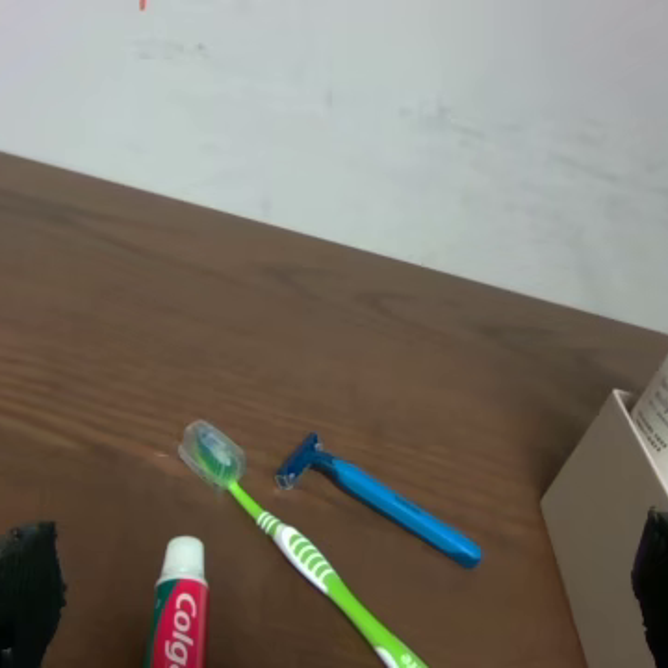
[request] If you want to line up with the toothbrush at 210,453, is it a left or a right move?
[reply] Left.
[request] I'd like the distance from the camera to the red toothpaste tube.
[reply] About 23.9 cm.
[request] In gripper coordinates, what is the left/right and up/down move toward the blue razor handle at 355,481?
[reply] 1.0 cm right; 14.2 cm down.
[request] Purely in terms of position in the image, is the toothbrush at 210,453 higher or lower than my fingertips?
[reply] Higher.
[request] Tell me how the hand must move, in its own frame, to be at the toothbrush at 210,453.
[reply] 6.6 cm left; 12.1 cm down; 18.5 cm forward.
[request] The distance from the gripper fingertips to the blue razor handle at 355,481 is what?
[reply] About 23.6 cm.
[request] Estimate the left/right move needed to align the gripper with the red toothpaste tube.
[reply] 6.2 cm left.
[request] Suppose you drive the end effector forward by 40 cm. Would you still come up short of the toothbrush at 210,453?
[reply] No.
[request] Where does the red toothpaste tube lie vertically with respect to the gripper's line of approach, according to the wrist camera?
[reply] 12.3 cm down.
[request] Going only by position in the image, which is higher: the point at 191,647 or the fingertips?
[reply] The fingertips.
